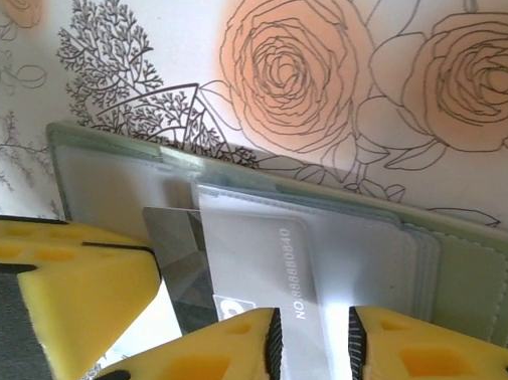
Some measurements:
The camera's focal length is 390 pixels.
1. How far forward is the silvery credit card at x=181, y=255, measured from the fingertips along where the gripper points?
roughly 31 mm
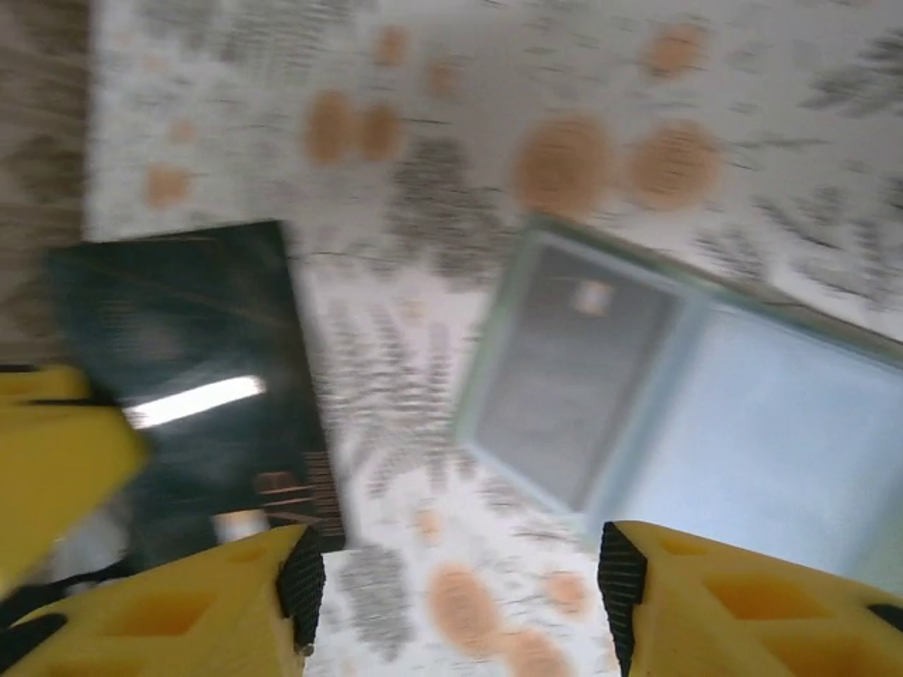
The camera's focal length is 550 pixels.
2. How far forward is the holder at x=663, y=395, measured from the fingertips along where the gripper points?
roughly 84 mm
